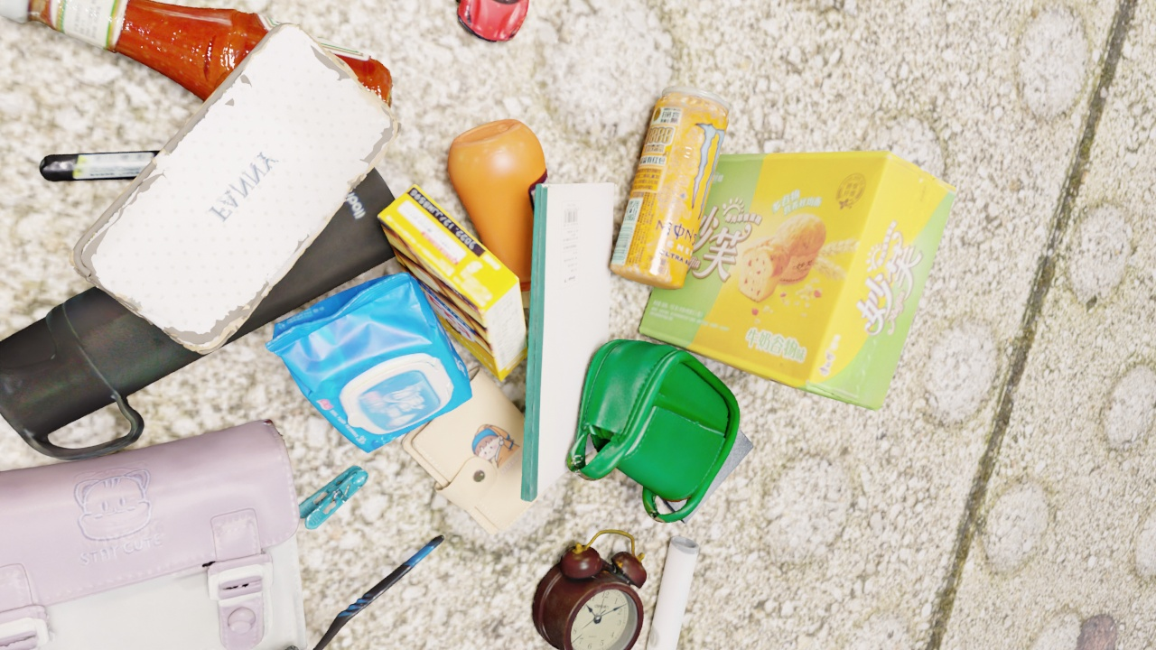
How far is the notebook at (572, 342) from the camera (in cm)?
59.4
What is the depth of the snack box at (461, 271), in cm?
52.3
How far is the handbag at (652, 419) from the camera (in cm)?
62.9
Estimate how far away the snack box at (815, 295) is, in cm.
60.4
